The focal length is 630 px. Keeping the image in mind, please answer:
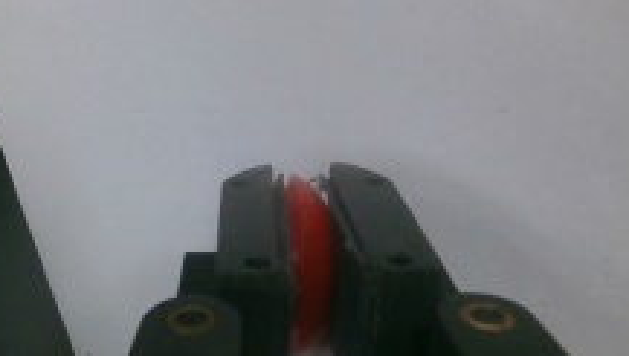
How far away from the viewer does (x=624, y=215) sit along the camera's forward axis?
11.0 centimetres

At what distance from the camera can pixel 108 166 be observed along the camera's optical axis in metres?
0.138

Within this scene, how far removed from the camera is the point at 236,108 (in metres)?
0.137

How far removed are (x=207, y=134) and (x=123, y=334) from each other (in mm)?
45

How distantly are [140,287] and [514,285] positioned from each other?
69 millimetres

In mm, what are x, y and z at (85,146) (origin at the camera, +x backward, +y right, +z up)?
(-142, -53, 7)

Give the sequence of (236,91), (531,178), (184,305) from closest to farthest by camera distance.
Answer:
(184,305) → (531,178) → (236,91)

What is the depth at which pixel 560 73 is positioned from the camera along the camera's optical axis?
12.3cm

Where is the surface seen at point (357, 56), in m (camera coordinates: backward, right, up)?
(-0.135, 0.009, 0.026)

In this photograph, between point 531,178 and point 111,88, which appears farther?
point 111,88

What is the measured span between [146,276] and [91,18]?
7.5 cm

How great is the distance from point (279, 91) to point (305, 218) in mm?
49

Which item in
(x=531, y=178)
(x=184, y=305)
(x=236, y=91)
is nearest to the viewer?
(x=184, y=305)

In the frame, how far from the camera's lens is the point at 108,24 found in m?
0.157

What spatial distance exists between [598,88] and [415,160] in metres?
0.035

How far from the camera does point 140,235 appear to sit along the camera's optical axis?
0.128 m

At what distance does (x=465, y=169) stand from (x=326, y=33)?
0.044m

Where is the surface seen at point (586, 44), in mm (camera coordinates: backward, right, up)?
(-125, 51, 25)

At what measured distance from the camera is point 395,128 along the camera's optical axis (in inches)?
4.96

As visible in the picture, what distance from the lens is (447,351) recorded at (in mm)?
67

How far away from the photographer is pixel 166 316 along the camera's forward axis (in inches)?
2.69

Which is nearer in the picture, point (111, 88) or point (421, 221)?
point (421, 221)
